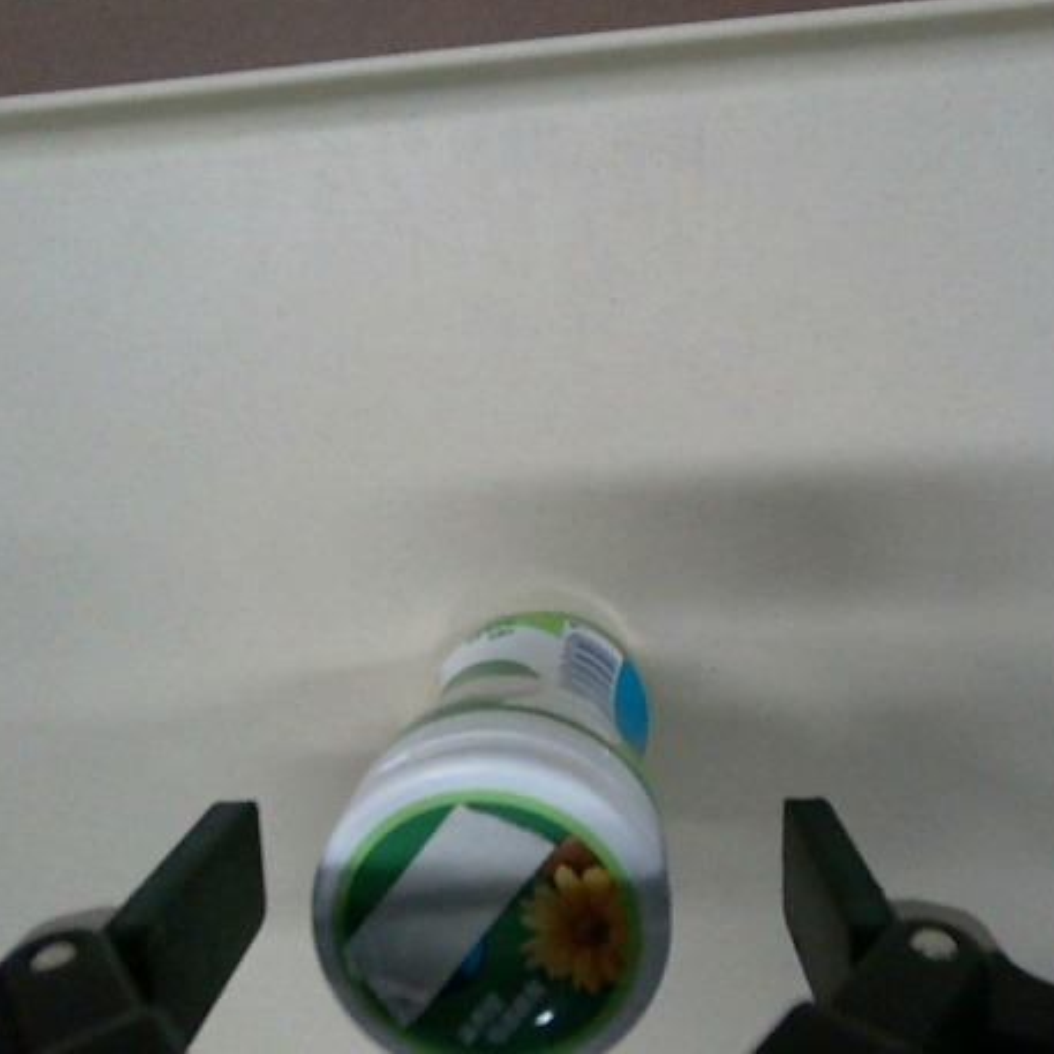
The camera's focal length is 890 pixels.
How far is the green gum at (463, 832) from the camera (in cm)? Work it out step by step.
Real span ≈ 4.9 cm
Endpoints: (333, 832), (663, 832)
Span in the image = 663 − 333 = 330 px
Depth = focal length × real span / span in the image = 890 × 4.9 / 330 = 13.2 cm
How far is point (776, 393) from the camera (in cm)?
20.1
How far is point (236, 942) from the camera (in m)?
0.128
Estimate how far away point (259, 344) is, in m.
0.205
